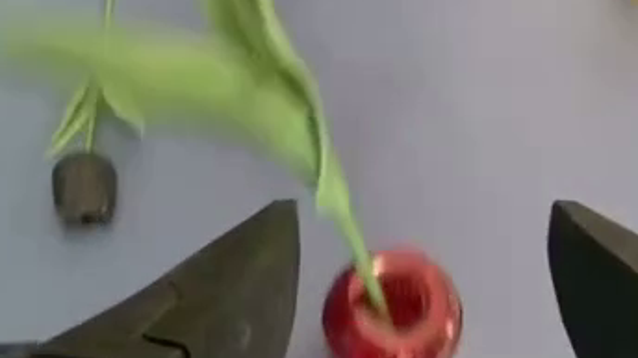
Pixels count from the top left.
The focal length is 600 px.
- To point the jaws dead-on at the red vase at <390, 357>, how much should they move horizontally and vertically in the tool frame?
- left by 4 mm and down by 84 mm
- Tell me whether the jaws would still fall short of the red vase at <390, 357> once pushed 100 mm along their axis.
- nope
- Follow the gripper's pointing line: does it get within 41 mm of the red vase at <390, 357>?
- nope
